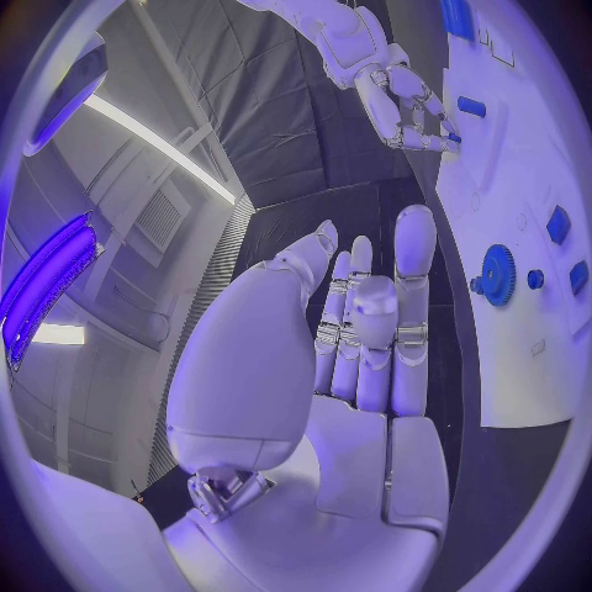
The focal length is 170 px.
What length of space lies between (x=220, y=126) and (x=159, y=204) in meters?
1.09

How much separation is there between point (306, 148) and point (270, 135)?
281 mm

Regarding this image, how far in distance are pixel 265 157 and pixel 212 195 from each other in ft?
4.29

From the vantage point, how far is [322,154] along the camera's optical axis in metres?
1.08

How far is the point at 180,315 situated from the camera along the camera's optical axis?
1388 millimetres

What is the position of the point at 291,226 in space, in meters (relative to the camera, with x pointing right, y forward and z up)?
(-0.059, 1.266, 0.445)

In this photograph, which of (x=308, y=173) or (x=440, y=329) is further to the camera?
(x=308, y=173)

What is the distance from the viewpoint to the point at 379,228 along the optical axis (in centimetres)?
94.1

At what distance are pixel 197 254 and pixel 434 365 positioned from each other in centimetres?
213.0

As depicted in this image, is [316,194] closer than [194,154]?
Yes

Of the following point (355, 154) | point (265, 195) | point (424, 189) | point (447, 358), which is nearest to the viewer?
point (424, 189)

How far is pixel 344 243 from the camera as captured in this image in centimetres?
98.8

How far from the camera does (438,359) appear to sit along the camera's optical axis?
49.3 cm

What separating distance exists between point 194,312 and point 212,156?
201.5 cm

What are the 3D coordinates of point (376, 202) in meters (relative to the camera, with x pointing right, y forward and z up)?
(0.543, 1.035, 0.531)

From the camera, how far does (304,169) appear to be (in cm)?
119.4

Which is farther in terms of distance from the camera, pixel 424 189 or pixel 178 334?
pixel 178 334

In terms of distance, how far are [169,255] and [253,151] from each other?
124.9 cm

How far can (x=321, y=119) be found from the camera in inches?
34.96

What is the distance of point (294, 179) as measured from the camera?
1.27 meters

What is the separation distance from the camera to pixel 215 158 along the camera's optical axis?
6.717 feet

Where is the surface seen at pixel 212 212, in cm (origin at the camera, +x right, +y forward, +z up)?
(-114.3, 193.9, 89.6)

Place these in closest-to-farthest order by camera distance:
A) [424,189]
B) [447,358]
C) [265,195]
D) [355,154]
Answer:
1. [424,189]
2. [447,358]
3. [355,154]
4. [265,195]
